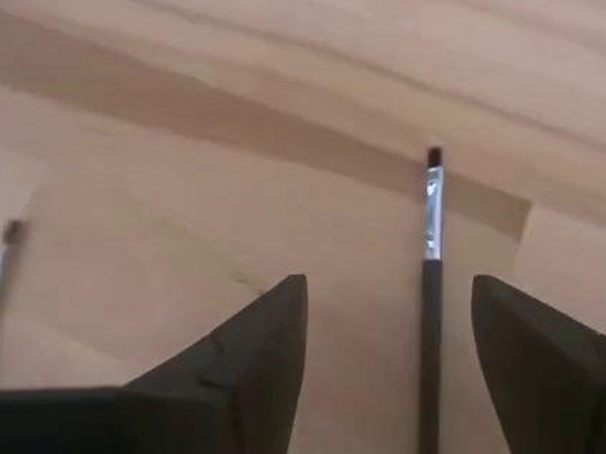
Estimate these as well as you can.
Quick sanity check: is the silver ferrule located at (434, 172) closer than 0.08 m to the end effector tips?
=> Yes
